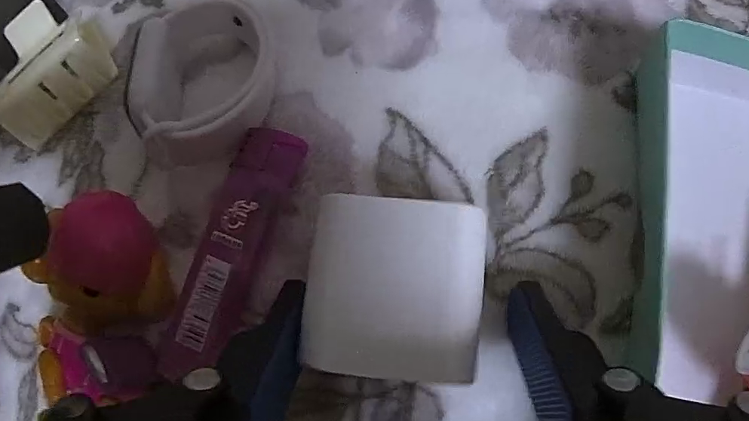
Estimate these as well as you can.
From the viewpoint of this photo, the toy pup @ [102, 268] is 10 centimetres away.
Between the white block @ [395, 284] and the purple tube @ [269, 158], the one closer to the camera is the white block.
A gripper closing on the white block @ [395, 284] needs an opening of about 4 centimetres.
